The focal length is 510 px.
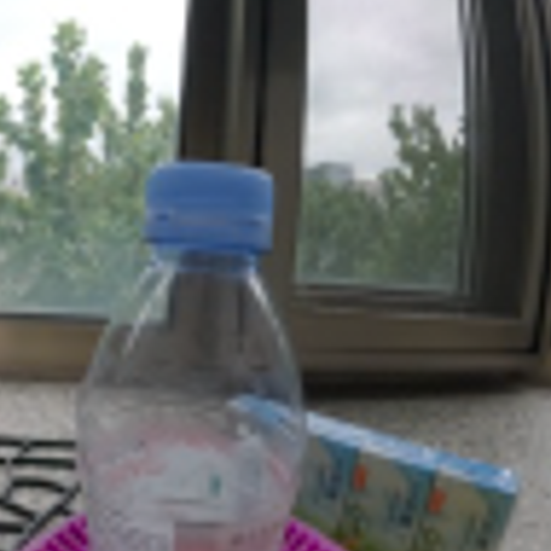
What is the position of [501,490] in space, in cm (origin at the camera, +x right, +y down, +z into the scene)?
(13.1, 11.3, 24.3)

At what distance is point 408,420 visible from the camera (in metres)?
0.602

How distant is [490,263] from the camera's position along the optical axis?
81.6 cm

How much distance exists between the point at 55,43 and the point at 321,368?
0.555m

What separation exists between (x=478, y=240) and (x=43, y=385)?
2.325ft

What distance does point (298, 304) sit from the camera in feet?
2.122

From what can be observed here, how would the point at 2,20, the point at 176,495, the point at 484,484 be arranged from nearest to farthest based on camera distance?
the point at 176,495 → the point at 484,484 → the point at 2,20

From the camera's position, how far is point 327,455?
29.5 centimetres

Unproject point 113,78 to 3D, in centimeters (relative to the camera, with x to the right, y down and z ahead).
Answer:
(-20.4, -26.6, 61.4)

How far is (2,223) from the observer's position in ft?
1.925

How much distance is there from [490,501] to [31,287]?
583 mm

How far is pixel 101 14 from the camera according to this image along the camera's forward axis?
596 millimetres

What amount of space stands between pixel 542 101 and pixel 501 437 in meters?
0.554

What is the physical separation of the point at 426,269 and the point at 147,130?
0.467m

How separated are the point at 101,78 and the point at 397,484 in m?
0.589

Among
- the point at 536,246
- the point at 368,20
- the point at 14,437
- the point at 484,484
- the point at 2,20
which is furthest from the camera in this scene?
the point at 536,246

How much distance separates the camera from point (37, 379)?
1.943 ft

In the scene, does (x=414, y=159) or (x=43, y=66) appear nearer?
(x=43, y=66)

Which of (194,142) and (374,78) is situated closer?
(194,142)

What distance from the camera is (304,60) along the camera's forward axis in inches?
22.56

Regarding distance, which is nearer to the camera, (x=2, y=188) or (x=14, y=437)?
(x=14, y=437)

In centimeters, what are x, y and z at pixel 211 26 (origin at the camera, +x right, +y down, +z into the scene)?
(-7.2, -33.8, 62.4)

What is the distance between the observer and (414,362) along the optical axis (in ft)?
2.253
